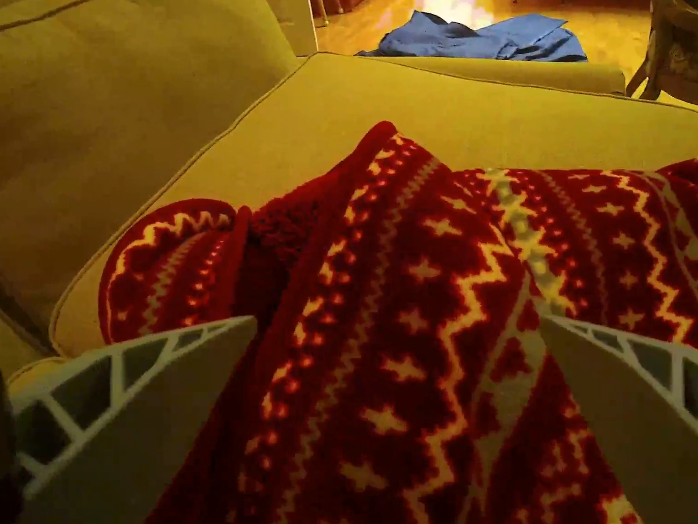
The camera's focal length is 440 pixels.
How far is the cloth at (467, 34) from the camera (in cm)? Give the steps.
Physical size ≈ 115.7 cm
Endpoints: (389, 32), (577, 38)
Size in pixels = sqrt((577 - 389)^2 + (38 - 32)^2) = 188 px
Depth = focal length * physical size / size in pixels = 440 * 115.7 / 188 = 270.8 cm
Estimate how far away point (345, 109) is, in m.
0.572
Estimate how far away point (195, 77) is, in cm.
56.1
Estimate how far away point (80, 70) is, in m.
0.448
